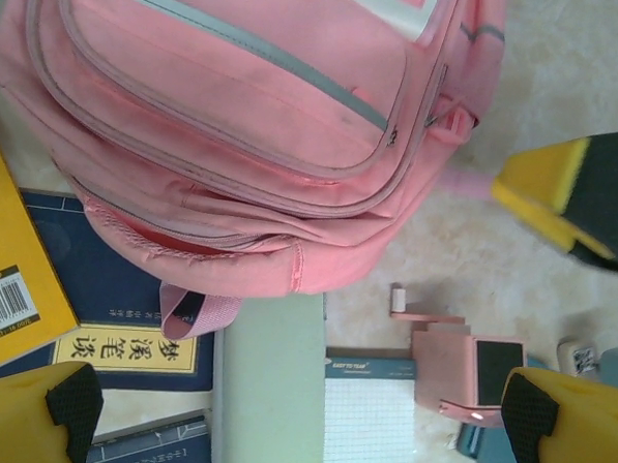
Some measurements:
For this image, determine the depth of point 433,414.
Approx. 35.5 centimeters
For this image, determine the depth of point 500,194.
Approx. 26.7 centimeters
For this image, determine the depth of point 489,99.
Approx. 38.1 centimeters
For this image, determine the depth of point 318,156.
Approx. 25.9 centimeters
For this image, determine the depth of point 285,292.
Approx. 25.9 centimeters
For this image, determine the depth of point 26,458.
Approx. 6.9 centimeters
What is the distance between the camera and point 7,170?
Approx. 26.2 centimeters
